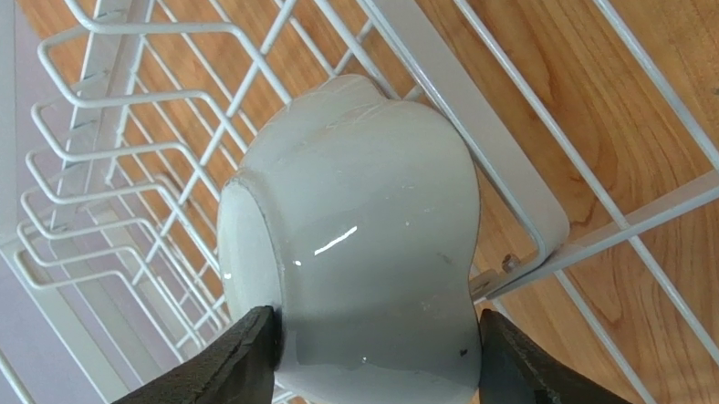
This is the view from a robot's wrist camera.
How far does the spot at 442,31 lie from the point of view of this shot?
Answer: 20.8 centimeters
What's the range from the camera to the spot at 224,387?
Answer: 9.5 centimeters
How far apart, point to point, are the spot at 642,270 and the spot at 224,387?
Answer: 15.3 centimeters
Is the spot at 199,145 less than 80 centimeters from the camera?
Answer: Yes
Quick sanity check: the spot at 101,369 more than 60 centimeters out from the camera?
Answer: No
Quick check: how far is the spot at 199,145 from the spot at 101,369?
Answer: 14.3 centimeters
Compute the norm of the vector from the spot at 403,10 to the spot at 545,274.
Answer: 7.2 centimeters
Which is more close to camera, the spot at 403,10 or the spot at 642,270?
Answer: The spot at 403,10
